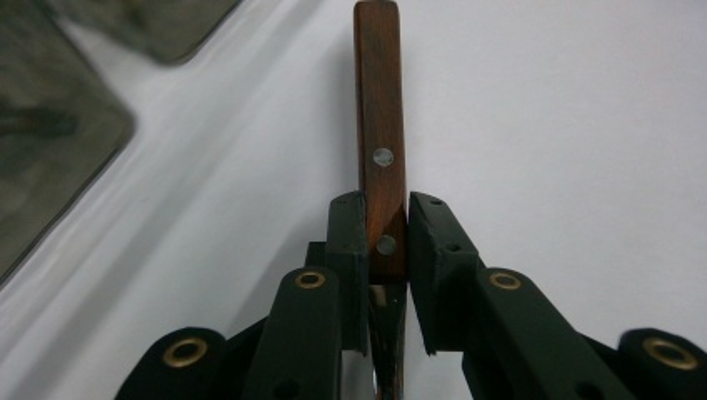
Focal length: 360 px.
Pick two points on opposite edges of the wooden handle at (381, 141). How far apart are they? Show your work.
Real size ~ 1.1 cm
Opposite edges: (359, 143), (403, 141)
Apparent size = sqrt((403 - 359)**2 + (143 - 141)**2) = 44 px
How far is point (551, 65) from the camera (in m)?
0.151
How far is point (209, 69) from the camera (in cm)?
14.0
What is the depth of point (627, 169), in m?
0.135
